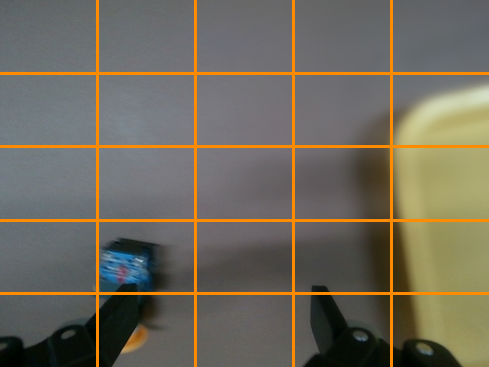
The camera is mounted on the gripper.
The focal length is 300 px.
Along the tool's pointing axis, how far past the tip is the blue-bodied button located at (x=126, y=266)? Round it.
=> 6 cm.
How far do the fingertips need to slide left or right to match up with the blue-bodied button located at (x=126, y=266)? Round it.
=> 8 cm left.
